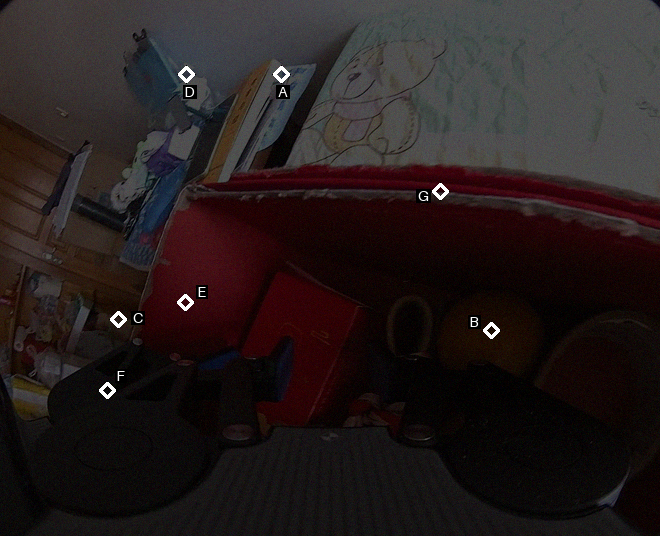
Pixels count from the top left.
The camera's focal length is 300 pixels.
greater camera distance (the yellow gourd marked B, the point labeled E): The point labeled E
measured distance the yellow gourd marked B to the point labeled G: 80 millimeters
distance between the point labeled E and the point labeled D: 657 millimeters
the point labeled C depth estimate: 1734 millimeters
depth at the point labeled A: 464 millimeters
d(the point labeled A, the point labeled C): 2009 millimeters
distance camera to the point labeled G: 81 millimeters
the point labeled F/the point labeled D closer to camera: The point labeled F
